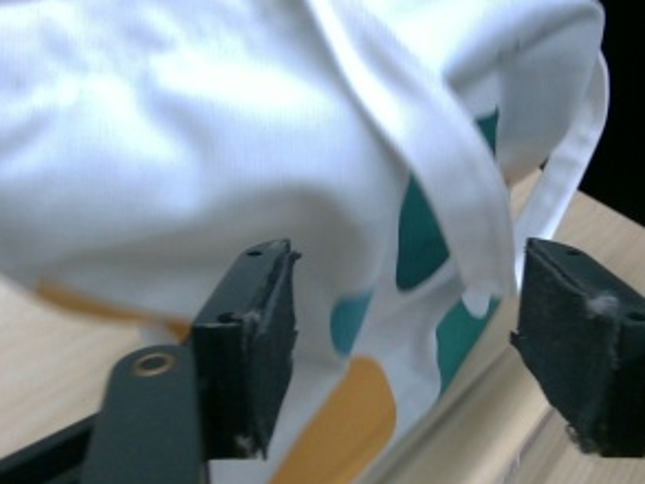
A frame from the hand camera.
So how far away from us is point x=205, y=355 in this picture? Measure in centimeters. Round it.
7 cm
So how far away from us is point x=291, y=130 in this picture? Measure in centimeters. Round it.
14 cm
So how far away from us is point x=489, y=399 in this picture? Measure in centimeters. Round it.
33 cm
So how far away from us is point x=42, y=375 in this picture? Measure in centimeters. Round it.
30 cm
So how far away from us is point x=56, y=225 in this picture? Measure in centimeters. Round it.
13 cm
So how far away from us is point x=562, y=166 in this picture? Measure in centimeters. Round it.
29 cm
